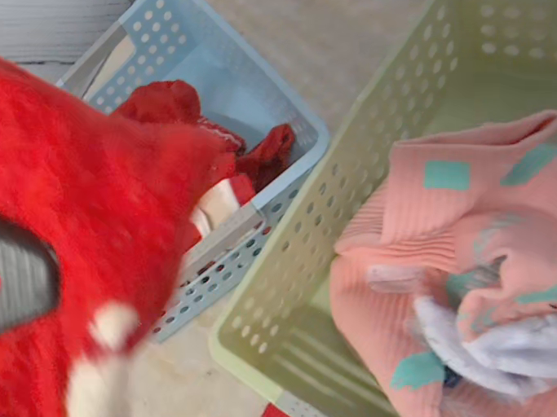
depth of the spot at (x=392, y=82)
Report lengths in mm. Roughly is fine.
432 mm.

Is the spot at (x=448, y=195) less than 230 mm away from where the picture was taken?
No.

Can you tell how far the spot at (x=500, y=361) is from the camera? Report lengths in mm. Roughly is fine.
340 mm.

which is nearer, the spot at (x=404, y=114) or the spot at (x=69, y=212)
The spot at (x=69, y=212).

How far away from the viewer does the spot at (x=479, y=76) sit? Report lengths in mm. Roughly is fine.
492 mm.

Length of the straight line joining the spot at (x=448, y=195) and the spot at (x=479, y=76)? Report lengths in mm. Roughly is fine.
165 mm.

depth from camera for the spot at (x=232, y=169)
Report lengths in mm. Roughly is fine.
473 mm.

